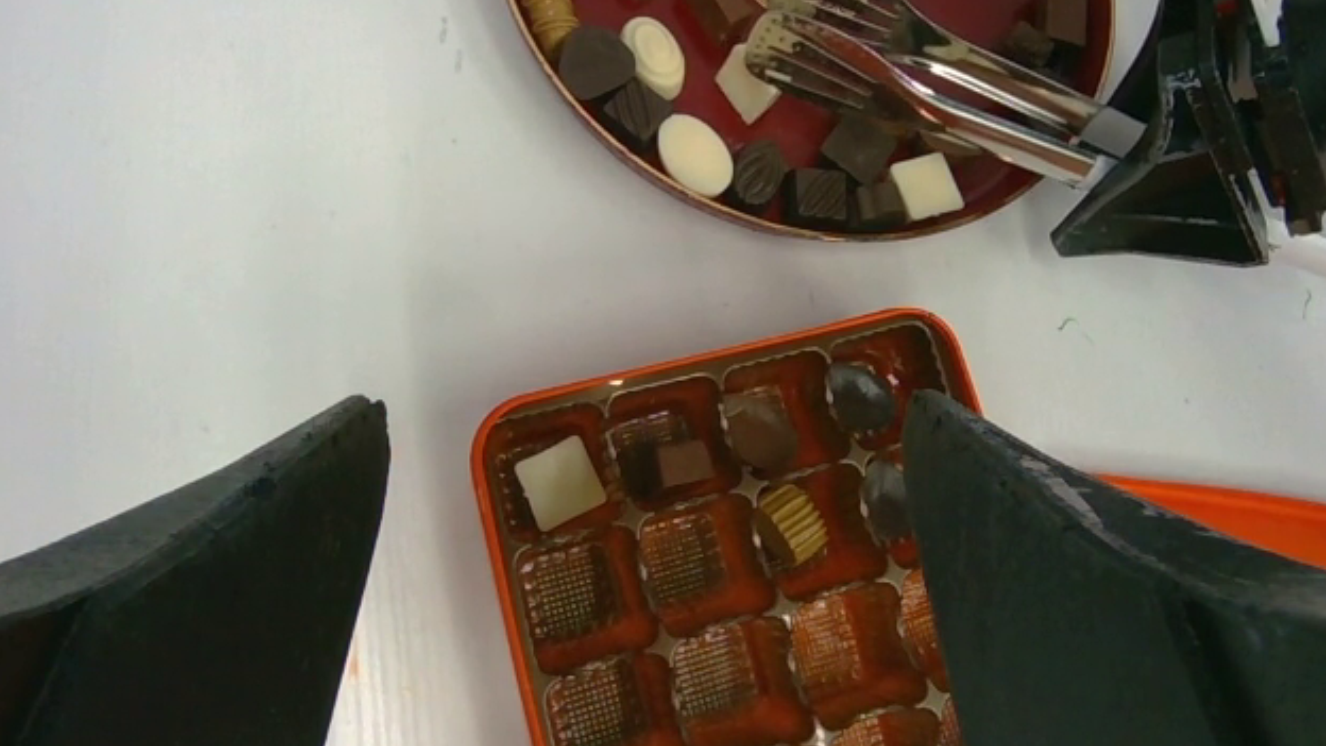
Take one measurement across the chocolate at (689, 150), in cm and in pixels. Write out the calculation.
True size ≈ 3.7 cm
Edges: (663, 125), (725, 186)
Apparent size = sqrt((725 - 663)^2 + (186 - 125)^2) = 87 px
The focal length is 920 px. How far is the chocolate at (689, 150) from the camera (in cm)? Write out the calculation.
Distance from the camera = focal length * true size / apparent size = 920 * 3.7 / 87 = 39.1 cm
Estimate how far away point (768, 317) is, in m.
0.394
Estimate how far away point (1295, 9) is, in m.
0.301
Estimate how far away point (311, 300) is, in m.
0.359
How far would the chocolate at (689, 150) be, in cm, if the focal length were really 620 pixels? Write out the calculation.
Distance from the camera = focal length * true size / apparent size = 620 * 3.7 / 87 = 26.4 cm
